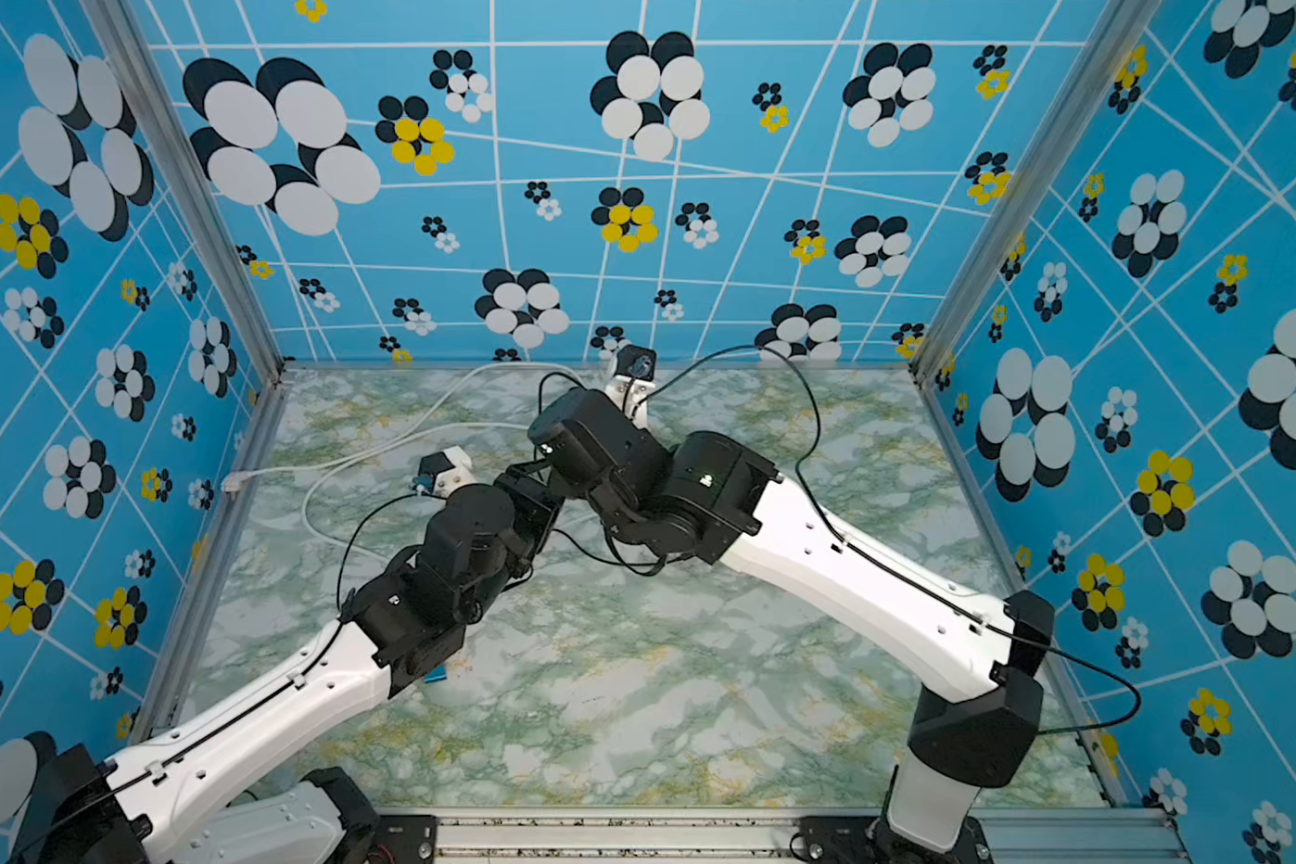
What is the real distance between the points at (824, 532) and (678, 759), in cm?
49.0
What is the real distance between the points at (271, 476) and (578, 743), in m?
0.622
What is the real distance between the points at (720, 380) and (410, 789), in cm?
80.2
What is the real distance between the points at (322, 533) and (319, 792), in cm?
41.5
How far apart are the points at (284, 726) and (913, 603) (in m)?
0.427
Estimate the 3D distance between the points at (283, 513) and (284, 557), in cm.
8.0
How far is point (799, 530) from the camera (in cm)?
45.5
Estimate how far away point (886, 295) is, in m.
1.149
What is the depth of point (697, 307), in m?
1.183
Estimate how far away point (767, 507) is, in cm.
46.5
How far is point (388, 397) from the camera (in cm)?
118.8
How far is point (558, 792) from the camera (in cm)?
79.6
